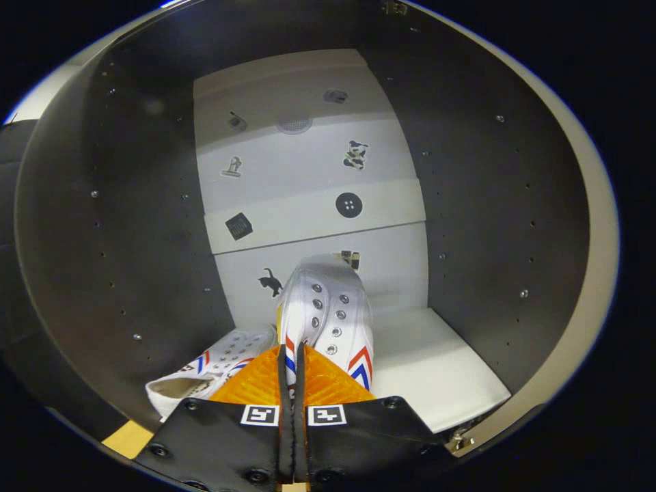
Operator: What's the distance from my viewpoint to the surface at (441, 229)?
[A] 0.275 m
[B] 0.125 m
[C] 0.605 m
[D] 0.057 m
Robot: A
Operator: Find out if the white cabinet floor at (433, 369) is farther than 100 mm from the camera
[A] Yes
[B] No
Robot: A
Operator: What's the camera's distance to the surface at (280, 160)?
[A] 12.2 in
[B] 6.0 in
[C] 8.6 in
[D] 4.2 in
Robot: A
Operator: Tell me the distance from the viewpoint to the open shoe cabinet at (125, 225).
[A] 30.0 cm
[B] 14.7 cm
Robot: B
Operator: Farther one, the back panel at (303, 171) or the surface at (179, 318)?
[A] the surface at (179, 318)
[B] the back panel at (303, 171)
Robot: B
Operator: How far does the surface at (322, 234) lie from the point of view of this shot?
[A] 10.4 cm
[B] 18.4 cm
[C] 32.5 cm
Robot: C
